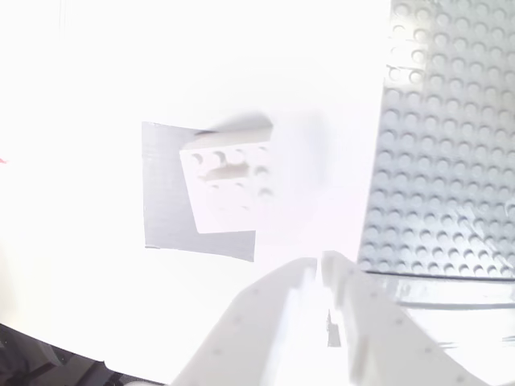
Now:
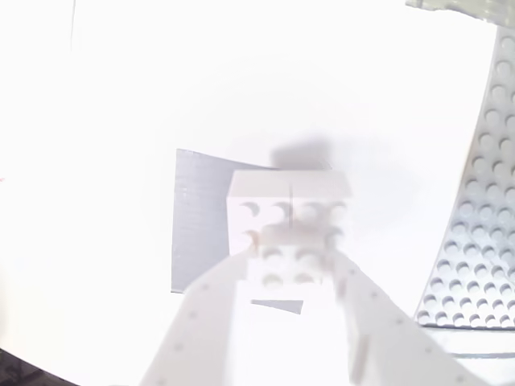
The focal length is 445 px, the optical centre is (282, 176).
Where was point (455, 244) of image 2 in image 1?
[380, 190]
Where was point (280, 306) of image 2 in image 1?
[235, 254]
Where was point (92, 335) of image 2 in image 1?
[81, 297]
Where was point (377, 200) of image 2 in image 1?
[306, 154]
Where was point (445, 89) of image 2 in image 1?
[354, 56]
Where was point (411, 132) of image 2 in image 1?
[328, 94]
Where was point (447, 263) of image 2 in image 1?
[378, 209]
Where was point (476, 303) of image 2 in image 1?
[414, 249]
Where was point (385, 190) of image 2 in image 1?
[312, 145]
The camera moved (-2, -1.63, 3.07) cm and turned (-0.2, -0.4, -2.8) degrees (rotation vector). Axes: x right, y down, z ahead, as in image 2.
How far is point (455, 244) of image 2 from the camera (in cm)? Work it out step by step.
Match in image 1: (380, 190)
Lens distortion: too large to triangulate
Depth ~ 14.3 cm
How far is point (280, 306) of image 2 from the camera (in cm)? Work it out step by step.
Match in image 1: (235, 254)
Lens distortion: too large to triangulate
Depth ~ 16.1 cm
